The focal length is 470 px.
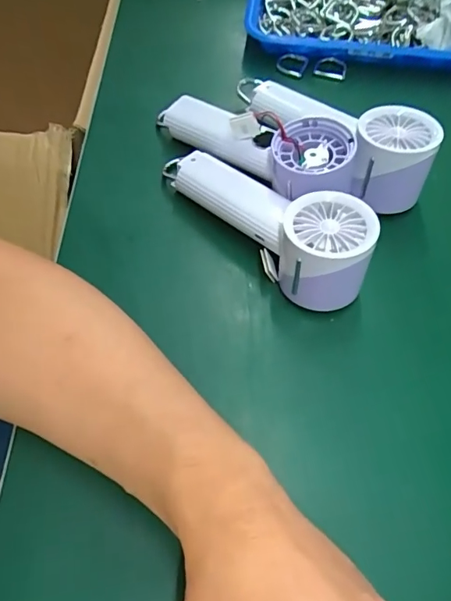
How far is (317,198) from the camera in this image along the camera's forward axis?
33.0cm

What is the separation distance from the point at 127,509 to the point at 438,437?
21.5cm

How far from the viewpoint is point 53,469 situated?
10.94 inches

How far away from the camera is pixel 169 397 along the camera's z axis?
245 millimetres

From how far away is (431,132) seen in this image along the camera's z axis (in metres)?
0.350

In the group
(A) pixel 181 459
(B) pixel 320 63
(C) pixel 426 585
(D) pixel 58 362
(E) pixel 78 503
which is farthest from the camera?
(B) pixel 320 63

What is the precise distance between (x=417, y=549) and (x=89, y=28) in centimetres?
91.4

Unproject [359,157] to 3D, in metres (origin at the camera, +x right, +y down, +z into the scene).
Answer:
(0.101, -0.108, 0.352)

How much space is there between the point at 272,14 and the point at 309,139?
8.80 inches

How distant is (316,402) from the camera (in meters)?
0.327

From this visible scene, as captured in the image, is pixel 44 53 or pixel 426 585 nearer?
pixel 426 585

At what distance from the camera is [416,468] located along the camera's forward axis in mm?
328

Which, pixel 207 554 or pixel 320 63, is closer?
pixel 207 554

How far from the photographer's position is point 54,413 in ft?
0.827

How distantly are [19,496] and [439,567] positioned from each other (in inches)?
10.91

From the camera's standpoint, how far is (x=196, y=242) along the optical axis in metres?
0.381

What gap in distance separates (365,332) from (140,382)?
17.3 centimetres

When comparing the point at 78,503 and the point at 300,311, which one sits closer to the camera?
the point at 78,503

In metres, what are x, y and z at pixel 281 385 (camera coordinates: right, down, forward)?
(0.039, 0.059, 0.325)

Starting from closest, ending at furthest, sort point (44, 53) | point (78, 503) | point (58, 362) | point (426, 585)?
point (58, 362)
point (78, 503)
point (426, 585)
point (44, 53)

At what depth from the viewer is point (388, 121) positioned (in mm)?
367

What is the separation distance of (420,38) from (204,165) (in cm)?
27.5

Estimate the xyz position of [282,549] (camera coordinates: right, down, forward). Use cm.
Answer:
(2.4, 10.6, 20.0)
